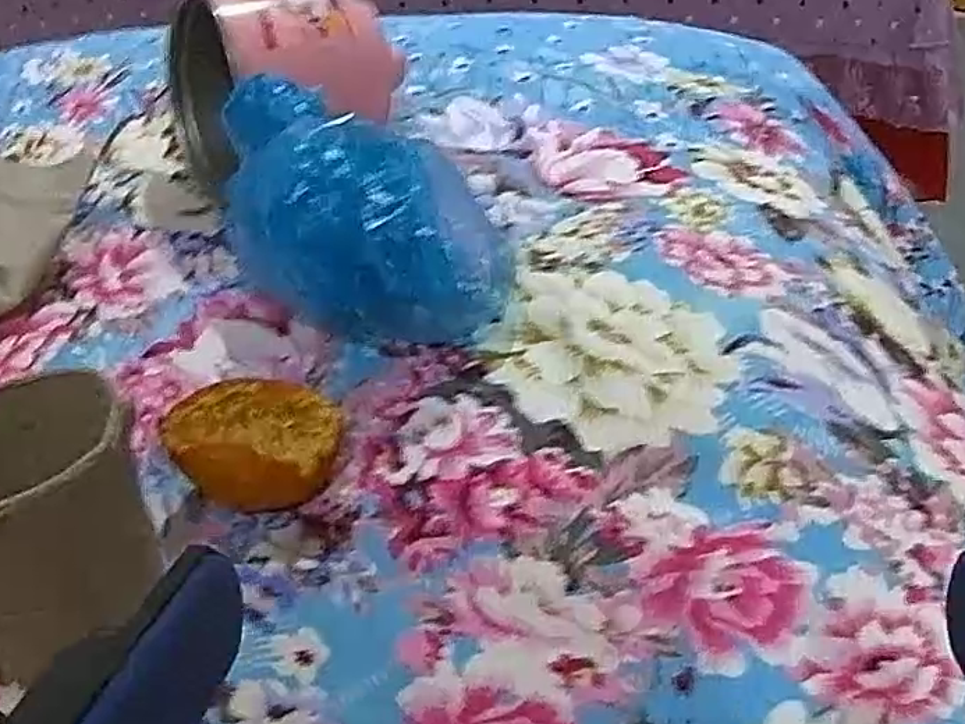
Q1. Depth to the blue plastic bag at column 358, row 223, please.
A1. Roughly 20.2 centimeters from the viewpoint.

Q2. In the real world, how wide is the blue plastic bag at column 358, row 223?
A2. Somewhere near 5.3 centimeters.

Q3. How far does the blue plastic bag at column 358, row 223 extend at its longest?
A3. I'd guess 7.7 centimeters.

